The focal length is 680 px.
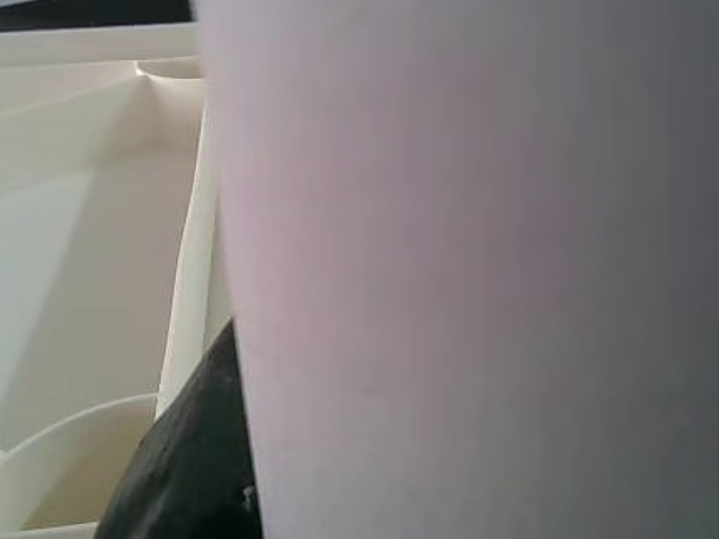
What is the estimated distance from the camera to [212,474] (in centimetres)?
6.4

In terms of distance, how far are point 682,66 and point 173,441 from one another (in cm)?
5.3

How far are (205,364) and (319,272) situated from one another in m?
0.03

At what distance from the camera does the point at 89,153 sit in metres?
0.29

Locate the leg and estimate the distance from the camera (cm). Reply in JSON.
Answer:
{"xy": [557, 218], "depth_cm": 4.5}

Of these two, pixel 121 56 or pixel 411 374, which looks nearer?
pixel 411 374

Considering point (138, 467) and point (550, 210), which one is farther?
point (138, 467)

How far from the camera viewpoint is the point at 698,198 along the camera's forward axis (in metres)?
0.04

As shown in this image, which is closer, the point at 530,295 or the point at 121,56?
the point at 530,295

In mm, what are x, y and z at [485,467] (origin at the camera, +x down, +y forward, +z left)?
(16, 56, -10)

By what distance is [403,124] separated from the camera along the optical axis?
45mm

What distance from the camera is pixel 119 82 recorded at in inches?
11.65

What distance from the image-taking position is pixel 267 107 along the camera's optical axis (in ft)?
0.16

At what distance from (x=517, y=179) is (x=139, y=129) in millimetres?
275

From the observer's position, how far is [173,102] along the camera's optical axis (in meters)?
0.29

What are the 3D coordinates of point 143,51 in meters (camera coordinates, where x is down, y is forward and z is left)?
(-0.102, 0.315, 0.101)

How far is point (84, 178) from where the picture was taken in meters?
0.28
